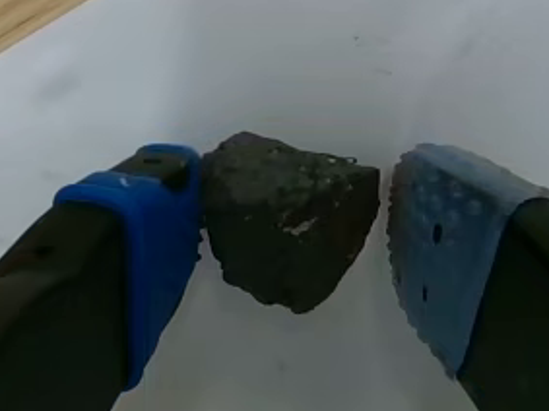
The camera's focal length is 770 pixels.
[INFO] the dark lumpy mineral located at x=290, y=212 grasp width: 2.7 centimetres
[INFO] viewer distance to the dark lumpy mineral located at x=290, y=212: 11.7 centimetres
